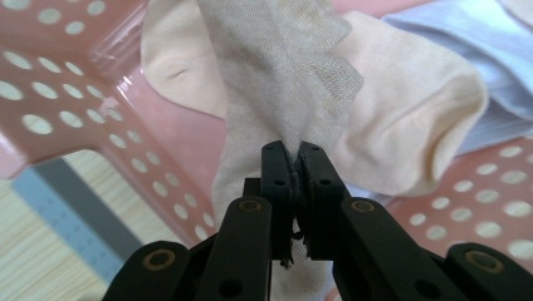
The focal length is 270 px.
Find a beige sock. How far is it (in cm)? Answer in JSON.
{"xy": [420, 102], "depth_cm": 13.4}
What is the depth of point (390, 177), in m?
0.146
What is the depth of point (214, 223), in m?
0.151
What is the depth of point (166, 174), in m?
0.148
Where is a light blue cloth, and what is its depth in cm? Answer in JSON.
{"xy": [469, 25], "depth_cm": 13.6}
